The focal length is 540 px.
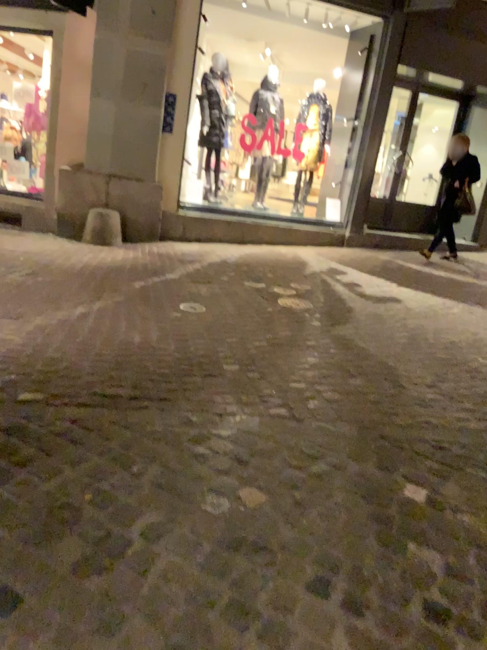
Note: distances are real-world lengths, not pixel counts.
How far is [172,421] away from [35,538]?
0.80m

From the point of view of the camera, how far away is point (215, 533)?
5.47ft

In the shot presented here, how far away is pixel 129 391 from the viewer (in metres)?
2.52

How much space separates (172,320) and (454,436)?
2024 mm

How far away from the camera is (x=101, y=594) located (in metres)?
1.41

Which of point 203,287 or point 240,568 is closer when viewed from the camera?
point 240,568

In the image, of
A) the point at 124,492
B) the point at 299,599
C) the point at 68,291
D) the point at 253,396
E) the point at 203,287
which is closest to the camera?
the point at 299,599

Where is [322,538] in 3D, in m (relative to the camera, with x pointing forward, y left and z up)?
(1.70, -0.25, -0.69)

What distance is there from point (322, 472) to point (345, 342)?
1.71 m

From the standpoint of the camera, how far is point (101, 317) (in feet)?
12.0

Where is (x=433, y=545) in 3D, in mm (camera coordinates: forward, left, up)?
(1722, -606, -722)

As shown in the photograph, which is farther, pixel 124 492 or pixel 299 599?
pixel 124 492

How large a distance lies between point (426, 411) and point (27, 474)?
1833mm

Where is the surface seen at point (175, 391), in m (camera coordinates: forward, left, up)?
(2.59, 0.32, -0.35)

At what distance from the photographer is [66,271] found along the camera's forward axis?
4906 millimetres

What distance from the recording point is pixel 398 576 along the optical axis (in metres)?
1.58

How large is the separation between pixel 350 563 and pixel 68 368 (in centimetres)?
170

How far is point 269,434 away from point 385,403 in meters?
0.75

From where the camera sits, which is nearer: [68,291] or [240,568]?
[240,568]

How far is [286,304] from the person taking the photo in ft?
14.7

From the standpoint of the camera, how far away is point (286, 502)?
1843 mm

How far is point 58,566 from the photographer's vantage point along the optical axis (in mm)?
1482

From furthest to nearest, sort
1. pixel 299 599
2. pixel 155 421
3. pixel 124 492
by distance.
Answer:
pixel 155 421 > pixel 124 492 > pixel 299 599
